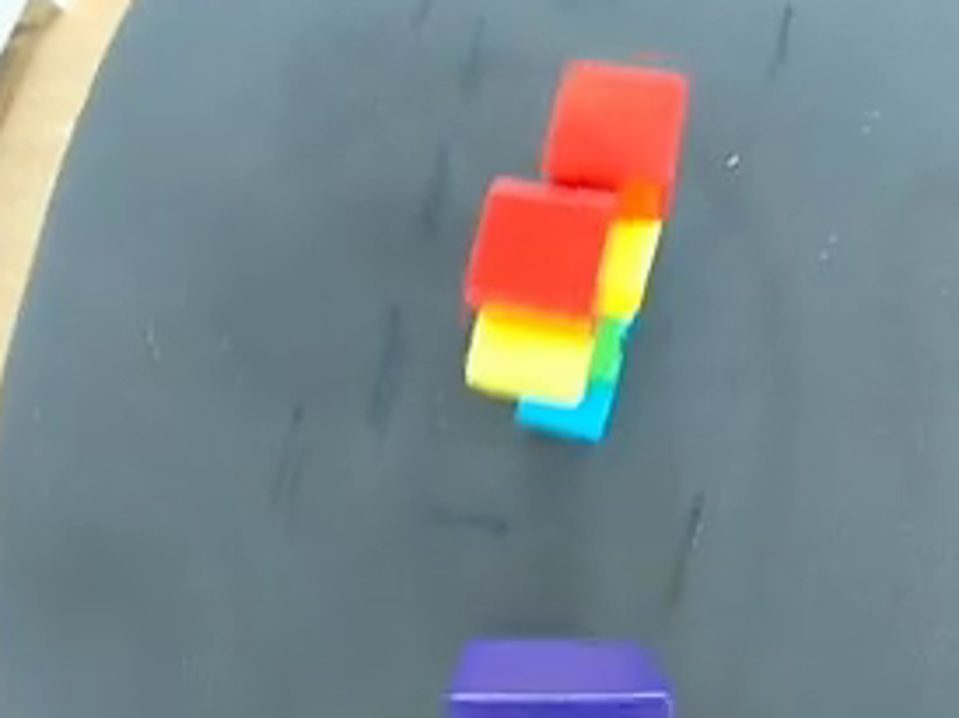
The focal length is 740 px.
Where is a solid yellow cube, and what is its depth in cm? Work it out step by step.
Position in the image: (526, 355)
Edge pixels: (469, 345), (589, 368)
Size in pixels = sqrt((589 - 469)^2 + (368 - 345)^2) = 122 px
Physical size ≈ 3.3 cm
Distance from the camera = focal length * physical size / size in pixels = 740 * 3.3 / 122 = 20.0 cm
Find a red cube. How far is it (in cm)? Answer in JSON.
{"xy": [617, 117], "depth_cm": 16.4}
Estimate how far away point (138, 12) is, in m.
0.300
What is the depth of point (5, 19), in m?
0.961
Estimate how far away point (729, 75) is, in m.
0.278
